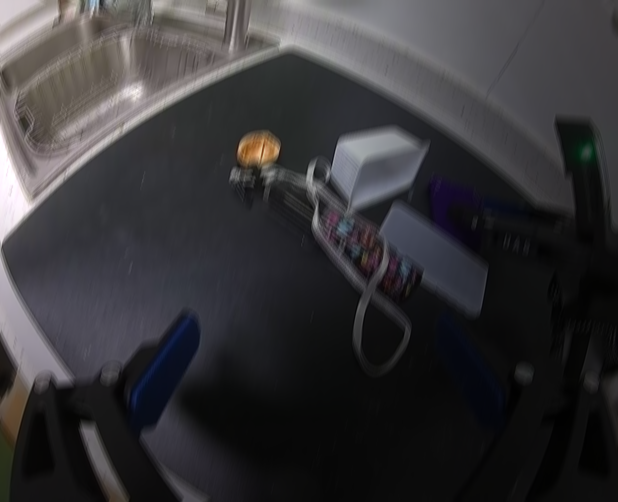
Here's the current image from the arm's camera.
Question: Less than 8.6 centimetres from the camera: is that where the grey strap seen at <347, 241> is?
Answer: no

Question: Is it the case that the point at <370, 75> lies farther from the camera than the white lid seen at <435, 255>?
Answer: yes

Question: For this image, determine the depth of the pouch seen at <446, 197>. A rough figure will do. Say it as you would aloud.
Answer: twenty-four centimetres

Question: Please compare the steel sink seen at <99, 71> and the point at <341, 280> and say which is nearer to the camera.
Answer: the point at <341, 280>

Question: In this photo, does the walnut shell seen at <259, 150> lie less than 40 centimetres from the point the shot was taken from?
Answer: yes

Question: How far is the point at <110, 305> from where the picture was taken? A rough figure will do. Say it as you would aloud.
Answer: fifteen centimetres

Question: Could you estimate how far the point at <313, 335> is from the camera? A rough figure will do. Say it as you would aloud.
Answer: seventeen centimetres

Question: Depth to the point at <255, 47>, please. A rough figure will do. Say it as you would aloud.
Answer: thirty-three centimetres

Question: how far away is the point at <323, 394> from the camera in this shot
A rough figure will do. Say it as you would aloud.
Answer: fifteen centimetres

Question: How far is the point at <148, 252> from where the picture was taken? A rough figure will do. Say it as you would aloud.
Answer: seventeen centimetres

